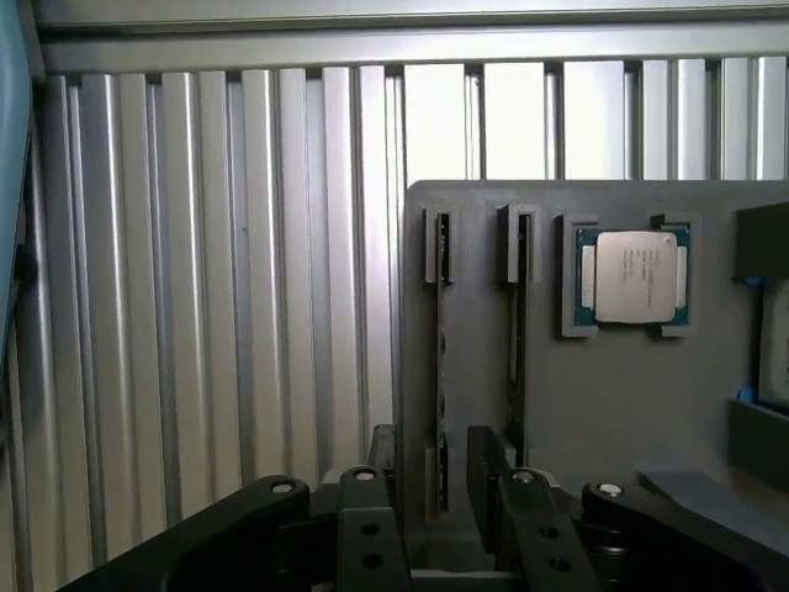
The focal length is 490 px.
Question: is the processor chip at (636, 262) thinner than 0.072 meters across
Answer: Yes

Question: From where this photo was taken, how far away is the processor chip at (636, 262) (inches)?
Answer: 8.7

